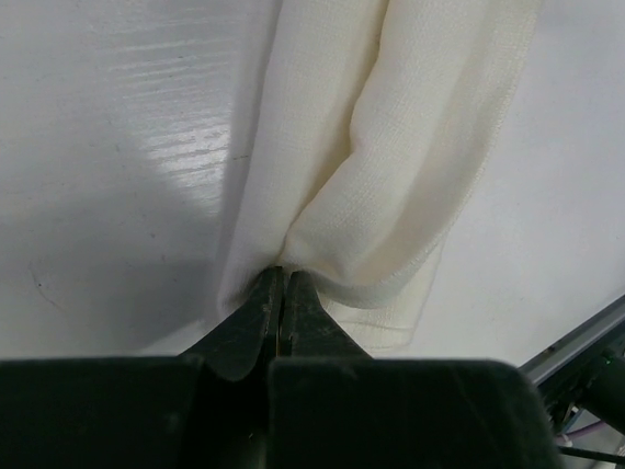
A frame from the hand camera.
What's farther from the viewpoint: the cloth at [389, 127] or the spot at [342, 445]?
the cloth at [389, 127]
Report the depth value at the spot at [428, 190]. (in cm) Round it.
approximately 16 centimetres
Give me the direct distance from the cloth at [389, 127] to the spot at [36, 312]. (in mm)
approximately 117 millimetres
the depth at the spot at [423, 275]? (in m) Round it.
approximately 0.20 metres
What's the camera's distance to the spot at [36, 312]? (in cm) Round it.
approximately 11 centimetres
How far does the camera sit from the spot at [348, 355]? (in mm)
approximately 77 millimetres
